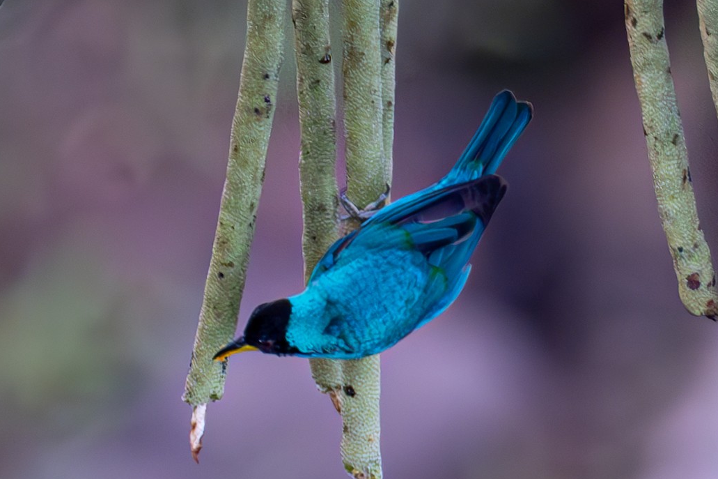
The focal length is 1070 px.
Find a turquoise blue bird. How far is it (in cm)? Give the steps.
Position in the image: (395, 259)
Opposite edges: (217, 359), (531, 118)
Size in pixels = √((531 − 217)² + (359 − 118)²) = 396 px
Physical size ≈ 13.0 cm
Distance from the camera = focal length × physical size / size in pixels = 1070 × 13.0 / 396 = 35.1 cm
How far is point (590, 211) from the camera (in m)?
0.465
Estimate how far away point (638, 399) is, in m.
0.459
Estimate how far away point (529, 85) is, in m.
0.462
